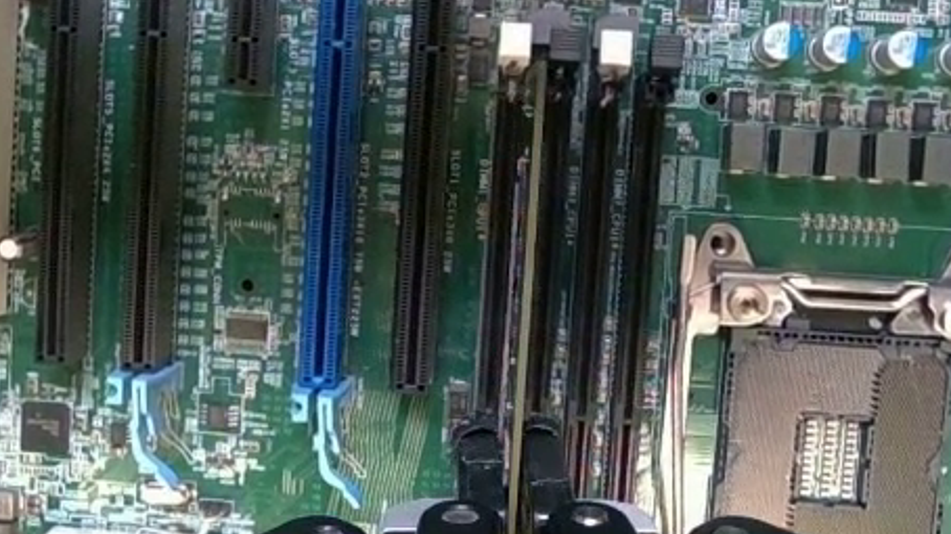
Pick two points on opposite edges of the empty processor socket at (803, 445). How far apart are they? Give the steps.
Physical size ≈ 4.9 cm
Edges: (723, 437), (939, 461)
Apparent size = sqrt((939 - 723)^2 + (461 - 437)^2) = 217 px
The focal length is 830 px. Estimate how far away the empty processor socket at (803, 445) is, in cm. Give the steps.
Distance = focal length * physical size / apparent size = 830 * 4.9 / 217 = 18.7 cm
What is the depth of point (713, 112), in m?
0.18
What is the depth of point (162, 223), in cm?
18.9
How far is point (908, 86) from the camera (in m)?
0.18
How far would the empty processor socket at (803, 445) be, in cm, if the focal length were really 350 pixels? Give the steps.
Distance = focal length * physical size / apparent size = 350 * 4.9 / 217 = 7.9 cm
